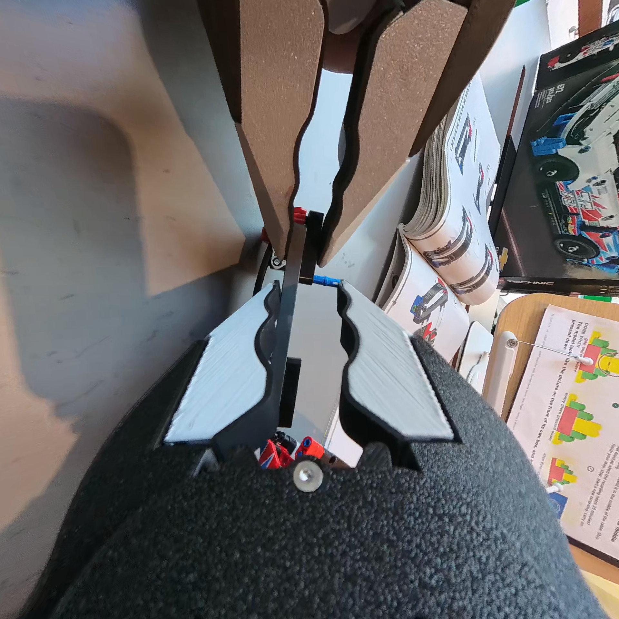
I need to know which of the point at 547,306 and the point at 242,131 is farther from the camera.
point at 547,306
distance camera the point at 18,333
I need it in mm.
106
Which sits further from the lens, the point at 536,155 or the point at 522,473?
point at 536,155
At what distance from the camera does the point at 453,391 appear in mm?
74
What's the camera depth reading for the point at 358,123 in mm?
94
